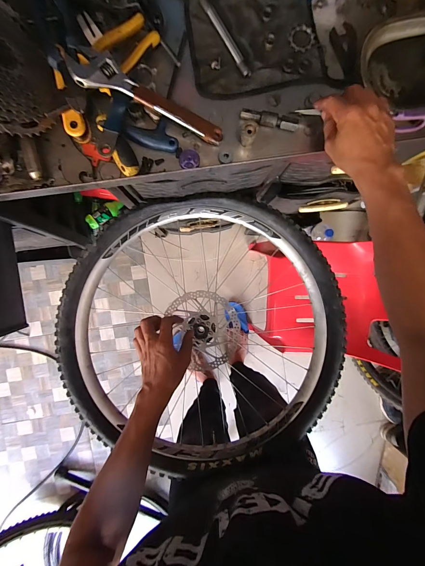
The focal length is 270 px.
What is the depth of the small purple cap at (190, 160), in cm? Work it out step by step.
Opposite edges: (178, 160), (200, 160)
Physical span ≈ 3.6 cm
Span in the image = 200 − 178 = 22 px
Depth = focal length × physical span ÷ span in the image = 270 × 3.6 ÷ 22 = 44.2 cm
